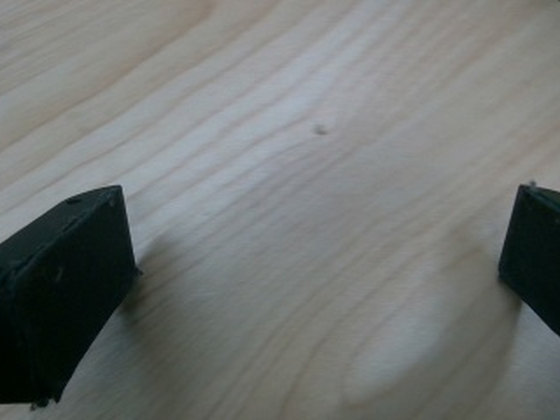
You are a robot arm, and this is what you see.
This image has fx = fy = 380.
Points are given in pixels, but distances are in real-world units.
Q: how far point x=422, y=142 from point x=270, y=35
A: 2.4 in
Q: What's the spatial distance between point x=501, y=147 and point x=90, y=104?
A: 4.9 in
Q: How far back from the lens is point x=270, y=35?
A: 5.0 in
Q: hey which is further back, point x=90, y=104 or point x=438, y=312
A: Point x=90, y=104
